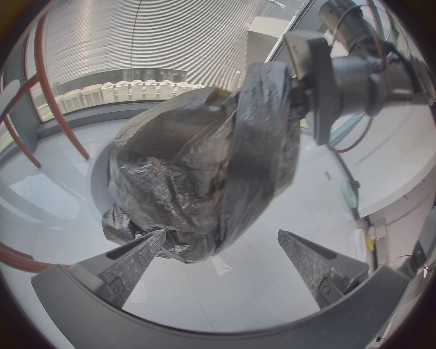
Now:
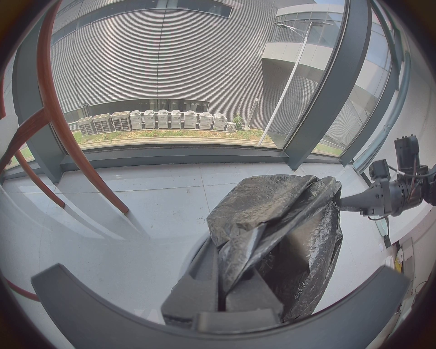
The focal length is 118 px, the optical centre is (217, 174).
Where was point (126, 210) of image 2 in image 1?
[88, 156]
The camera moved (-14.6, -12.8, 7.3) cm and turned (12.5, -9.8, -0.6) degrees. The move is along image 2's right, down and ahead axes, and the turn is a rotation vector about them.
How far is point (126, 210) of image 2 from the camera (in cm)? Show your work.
In image 1: (88, 156)
Lens distortion: too large to triangulate
Depth: about 34.4 cm
